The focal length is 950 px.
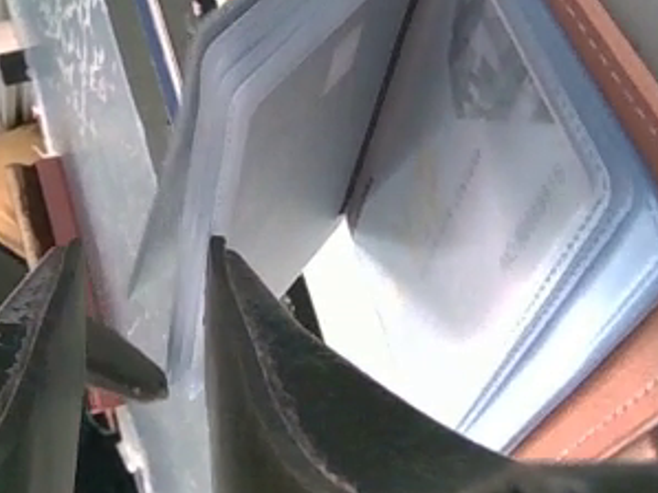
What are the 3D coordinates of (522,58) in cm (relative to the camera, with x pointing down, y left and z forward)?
(-2.8, -2.8, 14.4)

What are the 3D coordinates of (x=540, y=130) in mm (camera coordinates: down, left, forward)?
(-18, -30, 148)

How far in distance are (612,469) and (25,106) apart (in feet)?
2.891

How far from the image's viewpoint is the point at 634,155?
134mm

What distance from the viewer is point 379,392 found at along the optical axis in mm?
95

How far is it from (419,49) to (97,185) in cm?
44.7

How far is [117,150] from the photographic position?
0.490 metres

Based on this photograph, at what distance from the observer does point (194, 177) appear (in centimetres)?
15.3

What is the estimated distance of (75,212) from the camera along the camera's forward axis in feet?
2.345

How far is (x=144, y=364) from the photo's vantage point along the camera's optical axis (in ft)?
0.632

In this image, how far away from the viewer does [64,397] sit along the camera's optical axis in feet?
0.347

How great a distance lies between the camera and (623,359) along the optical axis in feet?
0.489

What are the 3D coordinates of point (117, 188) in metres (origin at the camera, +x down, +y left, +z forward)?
(-0.032, 0.119, 0.520)

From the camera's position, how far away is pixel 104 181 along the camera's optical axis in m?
0.559

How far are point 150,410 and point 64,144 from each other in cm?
20.4

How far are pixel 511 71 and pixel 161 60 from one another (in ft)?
0.779
